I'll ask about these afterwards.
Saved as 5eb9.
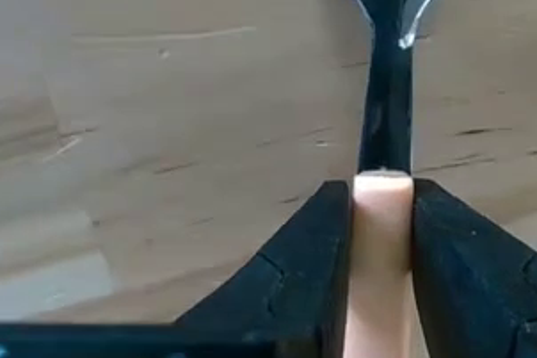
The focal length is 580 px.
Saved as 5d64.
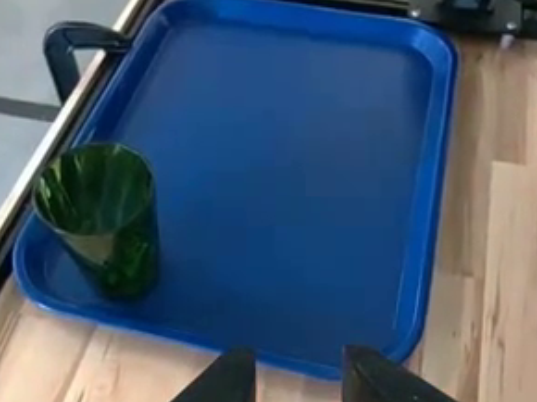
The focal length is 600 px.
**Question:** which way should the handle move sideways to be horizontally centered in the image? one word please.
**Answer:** right

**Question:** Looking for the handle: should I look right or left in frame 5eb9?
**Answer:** right

